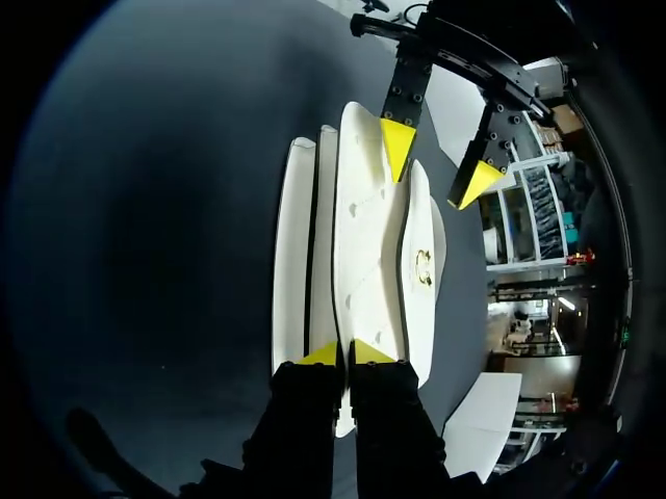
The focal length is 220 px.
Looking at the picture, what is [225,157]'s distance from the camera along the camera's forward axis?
12.0cm

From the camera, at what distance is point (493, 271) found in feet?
6.626

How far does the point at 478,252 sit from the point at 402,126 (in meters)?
0.528

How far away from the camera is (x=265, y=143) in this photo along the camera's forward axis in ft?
0.464

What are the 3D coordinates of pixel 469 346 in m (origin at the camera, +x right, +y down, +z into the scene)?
(0.292, 0.206, 0.425)

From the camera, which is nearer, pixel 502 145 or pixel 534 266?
pixel 502 145

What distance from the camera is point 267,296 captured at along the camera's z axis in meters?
0.135

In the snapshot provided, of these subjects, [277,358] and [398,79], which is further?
[277,358]

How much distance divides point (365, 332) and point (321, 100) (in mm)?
218

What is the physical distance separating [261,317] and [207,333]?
3.7 cm

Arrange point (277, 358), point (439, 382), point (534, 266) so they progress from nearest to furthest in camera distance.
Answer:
point (277, 358), point (439, 382), point (534, 266)

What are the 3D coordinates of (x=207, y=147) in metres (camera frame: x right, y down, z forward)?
(-0.090, -0.073, 0.111)

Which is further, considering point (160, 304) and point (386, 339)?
point (386, 339)

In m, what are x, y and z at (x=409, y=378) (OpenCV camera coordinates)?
(0.025, 0.047, 0.074)

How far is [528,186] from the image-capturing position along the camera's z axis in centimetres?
174.8

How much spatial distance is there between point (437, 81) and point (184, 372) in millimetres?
691

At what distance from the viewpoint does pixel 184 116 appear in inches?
3.81

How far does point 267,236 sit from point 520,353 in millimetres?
4442

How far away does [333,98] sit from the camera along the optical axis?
0.197 meters

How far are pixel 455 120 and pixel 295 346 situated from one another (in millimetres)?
511

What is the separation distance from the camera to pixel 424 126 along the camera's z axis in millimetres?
366

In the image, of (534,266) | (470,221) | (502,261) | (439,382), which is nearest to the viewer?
(439,382)

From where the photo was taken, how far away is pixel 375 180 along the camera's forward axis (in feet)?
0.456
